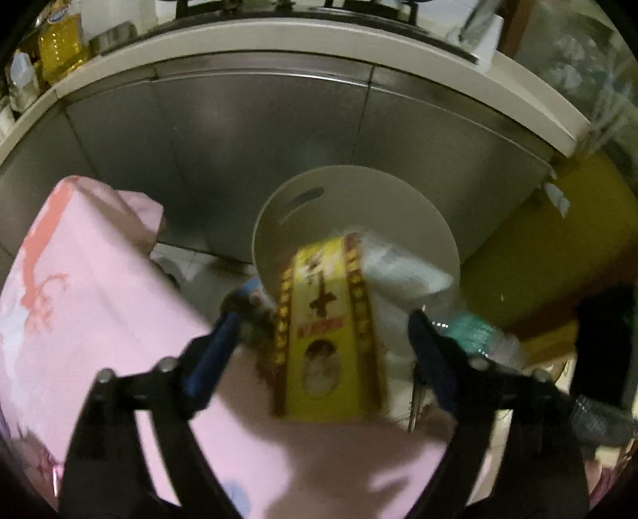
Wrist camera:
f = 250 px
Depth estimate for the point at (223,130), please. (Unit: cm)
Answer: 36.8 cm
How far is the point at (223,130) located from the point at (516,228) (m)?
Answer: 0.623 m
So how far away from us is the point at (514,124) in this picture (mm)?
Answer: 254 mm
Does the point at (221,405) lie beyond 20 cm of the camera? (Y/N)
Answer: N
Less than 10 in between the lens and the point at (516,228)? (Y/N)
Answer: N
